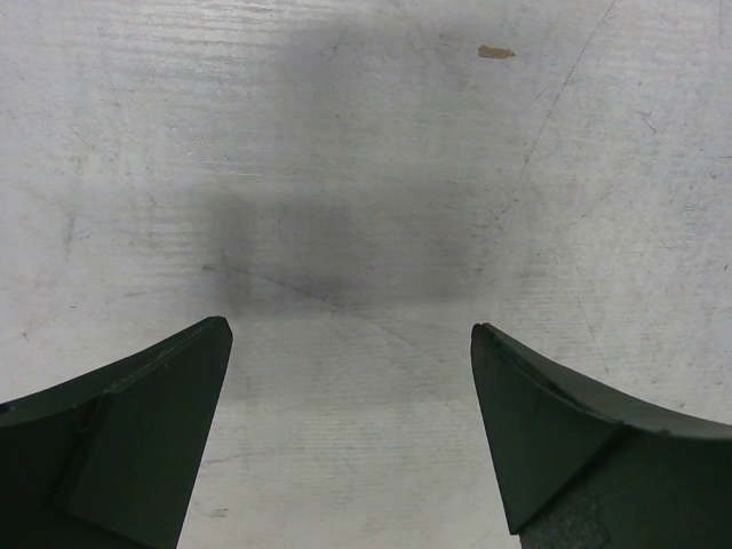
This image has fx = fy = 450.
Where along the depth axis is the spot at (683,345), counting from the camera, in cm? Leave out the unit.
21
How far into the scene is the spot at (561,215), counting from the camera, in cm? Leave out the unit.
17
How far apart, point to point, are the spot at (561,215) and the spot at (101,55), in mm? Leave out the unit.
166
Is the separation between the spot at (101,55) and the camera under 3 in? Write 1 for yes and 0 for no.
0
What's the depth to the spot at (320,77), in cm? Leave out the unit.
14
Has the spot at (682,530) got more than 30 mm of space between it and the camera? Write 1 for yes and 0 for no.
1
